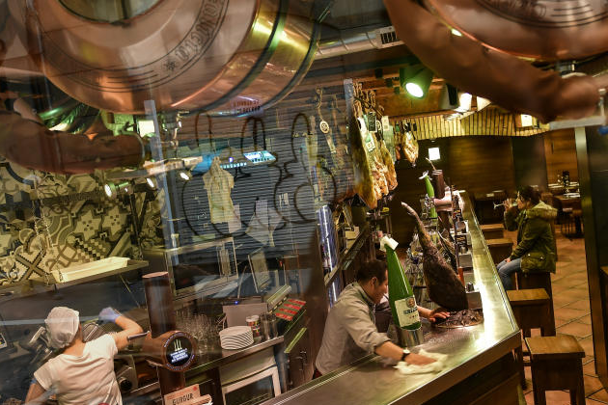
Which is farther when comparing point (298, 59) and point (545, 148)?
point (545, 148)

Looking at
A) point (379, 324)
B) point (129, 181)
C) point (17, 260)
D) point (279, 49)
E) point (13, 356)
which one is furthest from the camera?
point (17, 260)

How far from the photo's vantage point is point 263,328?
3.18 meters

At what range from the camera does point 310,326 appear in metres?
3.88

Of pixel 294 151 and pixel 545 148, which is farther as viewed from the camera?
pixel 545 148

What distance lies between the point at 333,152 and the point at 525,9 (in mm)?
2231

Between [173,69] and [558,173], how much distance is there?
5302 millimetres

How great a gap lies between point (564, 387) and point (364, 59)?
2.42 m

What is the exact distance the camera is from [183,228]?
136 inches

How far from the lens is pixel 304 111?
248 cm

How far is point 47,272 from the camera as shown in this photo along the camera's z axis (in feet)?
13.8

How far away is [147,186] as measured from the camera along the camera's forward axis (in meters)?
2.36

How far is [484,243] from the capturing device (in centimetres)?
490

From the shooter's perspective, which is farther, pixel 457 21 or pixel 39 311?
pixel 39 311

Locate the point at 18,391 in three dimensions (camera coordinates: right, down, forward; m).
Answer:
(-1.71, 1.13, 3.22)

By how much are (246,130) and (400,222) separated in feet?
27.5

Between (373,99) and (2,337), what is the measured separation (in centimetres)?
311

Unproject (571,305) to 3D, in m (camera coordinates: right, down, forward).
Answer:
(2.98, 1.14, 5.81)

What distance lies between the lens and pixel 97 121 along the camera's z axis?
1691 millimetres

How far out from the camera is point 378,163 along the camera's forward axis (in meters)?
3.95

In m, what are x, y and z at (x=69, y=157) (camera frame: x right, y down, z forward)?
(-0.77, -0.15, 1.74)

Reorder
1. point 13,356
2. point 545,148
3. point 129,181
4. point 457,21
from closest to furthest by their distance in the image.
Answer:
point 457,21, point 129,181, point 13,356, point 545,148

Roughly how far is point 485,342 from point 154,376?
202cm
